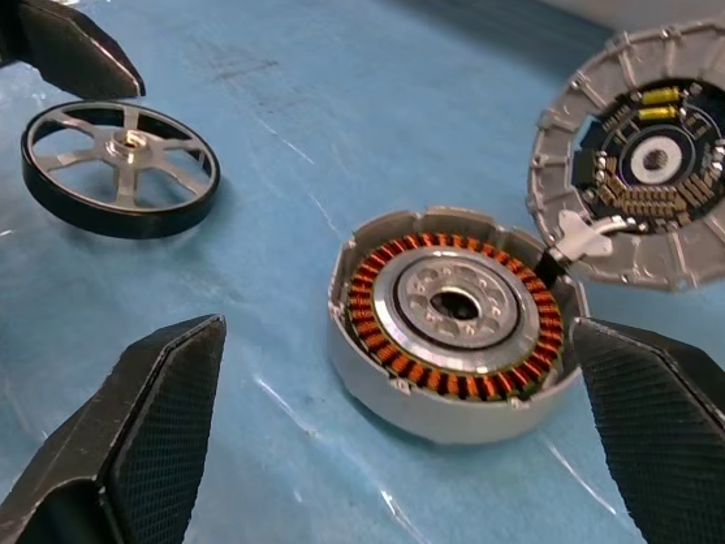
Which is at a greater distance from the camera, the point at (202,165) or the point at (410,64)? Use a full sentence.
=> Between the point at (410,64) and the point at (202,165), the one that lies farther from the camera is the point at (410,64).
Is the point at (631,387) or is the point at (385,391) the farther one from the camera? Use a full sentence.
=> Out of the point at (631,387) and the point at (385,391), the one further from the camera is the point at (385,391).
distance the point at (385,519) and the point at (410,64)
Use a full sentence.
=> The Euclidean distance from the point at (385,519) to the point at (410,64) measures 34.3 cm.
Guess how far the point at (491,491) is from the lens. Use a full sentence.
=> The point at (491,491) sits 17.2 cm from the camera.
